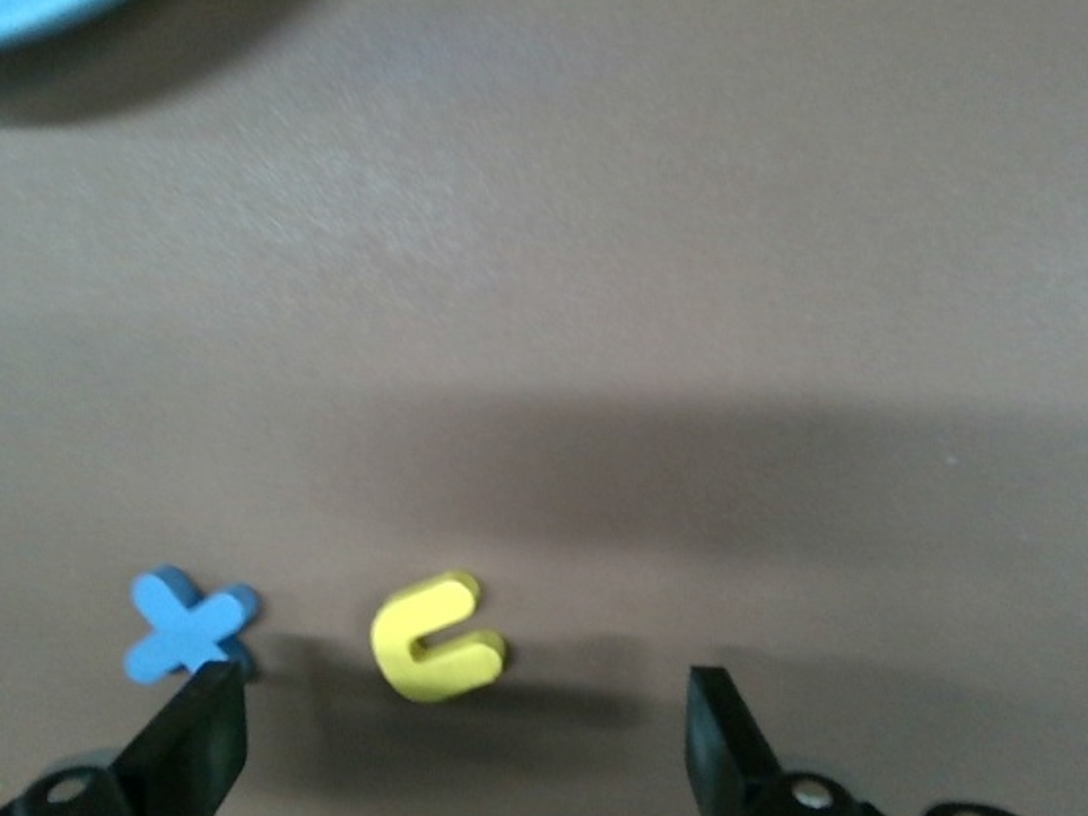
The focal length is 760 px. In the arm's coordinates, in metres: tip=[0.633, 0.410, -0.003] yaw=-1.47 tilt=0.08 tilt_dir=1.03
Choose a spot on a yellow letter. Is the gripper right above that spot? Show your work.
Yellow letter: at (428, 673)
Spot straight below the gripper: (472, 683)
Offset right in the image ≈ -0.007 m
Offset up in the image ≈ 0.006 m
Image right, in the arm's axes = (cos(yaw), sin(yaw)) = (cos(-1.47), sin(-1.47)) = (0.101, -0.995)
Image up, in the arm's axes = (-sin(yaw), cos(yaw)) = (0.995, 0.101)
Move = offset right · image right + offset up · image up = -0.007 · (0.101, -0.995) + 0.006 · (0.995, 0.101) = (0.005, 0.008) m
New position = tip + move = (0.633, 0.410) + (0.005, 0.008) = (0.638, 0.418) m
Length of the move = √(0.005² + 0.008²) = 0.009 m
Lined up (within 0.02 m)? 0.009 < 0.02, so yes
